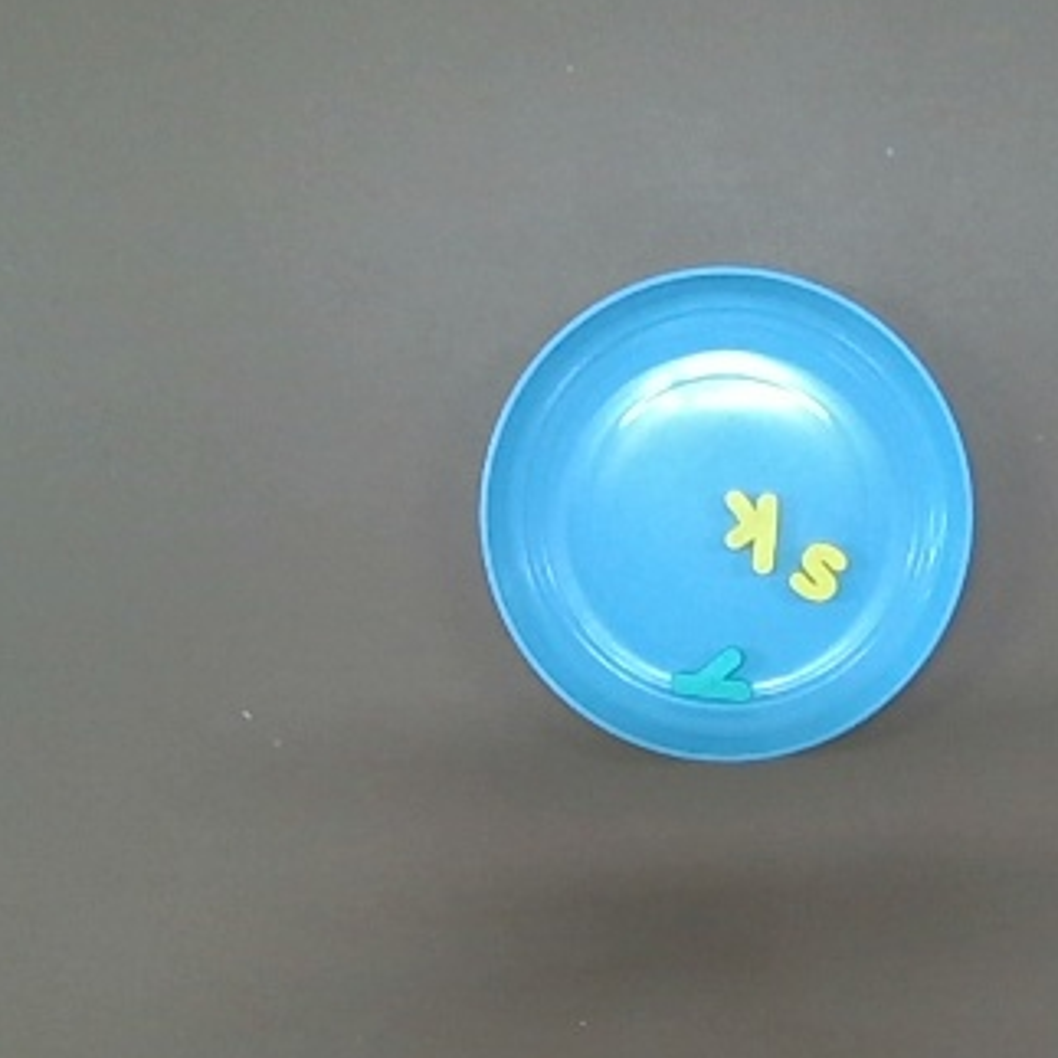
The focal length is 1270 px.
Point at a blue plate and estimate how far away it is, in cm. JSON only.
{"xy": [722, 496], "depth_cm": 52.4}
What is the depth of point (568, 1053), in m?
0.572
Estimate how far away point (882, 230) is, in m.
0.512
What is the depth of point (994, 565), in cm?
53.2
